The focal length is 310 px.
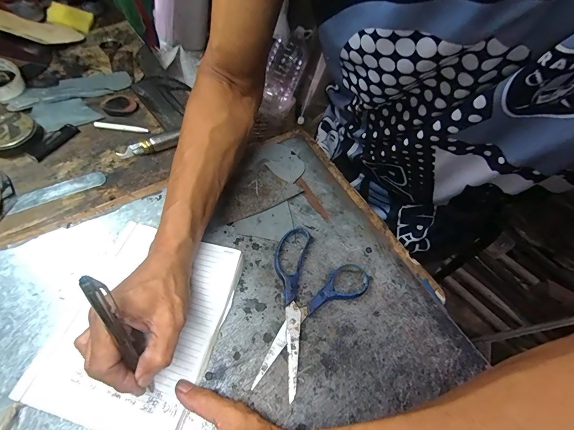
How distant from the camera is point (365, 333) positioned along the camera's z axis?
1.076ft

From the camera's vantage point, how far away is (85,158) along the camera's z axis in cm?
45.7

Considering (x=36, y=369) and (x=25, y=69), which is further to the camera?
(x=25, y=69)

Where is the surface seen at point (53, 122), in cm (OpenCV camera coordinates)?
(-37.7, -14.8, 48.7)

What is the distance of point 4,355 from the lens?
27.8 centimetres

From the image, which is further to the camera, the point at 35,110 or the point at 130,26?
the point at 130,26

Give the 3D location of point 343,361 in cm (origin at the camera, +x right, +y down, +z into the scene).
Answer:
(5.7, 15.0, 31.0)

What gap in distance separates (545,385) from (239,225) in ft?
0.994

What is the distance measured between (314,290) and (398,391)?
126 mm

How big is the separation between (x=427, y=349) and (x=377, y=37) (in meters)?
0.295

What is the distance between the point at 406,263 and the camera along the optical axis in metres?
0.389

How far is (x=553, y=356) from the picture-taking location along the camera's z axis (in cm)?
17.6

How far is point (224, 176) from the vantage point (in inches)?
13.86

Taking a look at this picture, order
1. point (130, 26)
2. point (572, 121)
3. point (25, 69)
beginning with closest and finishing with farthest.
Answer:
point (572, 121), point (25, 69), point (130, 26)

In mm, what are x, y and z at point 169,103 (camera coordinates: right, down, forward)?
(-204, -192, 534)

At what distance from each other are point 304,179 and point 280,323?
19.9cm

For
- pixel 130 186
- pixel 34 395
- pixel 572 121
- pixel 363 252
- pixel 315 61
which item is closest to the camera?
pixel 572 121

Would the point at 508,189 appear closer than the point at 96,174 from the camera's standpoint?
Yes

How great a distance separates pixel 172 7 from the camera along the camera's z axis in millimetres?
1622

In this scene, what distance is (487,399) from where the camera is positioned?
0.176m

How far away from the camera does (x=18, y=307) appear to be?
0.997ft

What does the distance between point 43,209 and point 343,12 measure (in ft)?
1.398

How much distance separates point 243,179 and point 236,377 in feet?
0.795
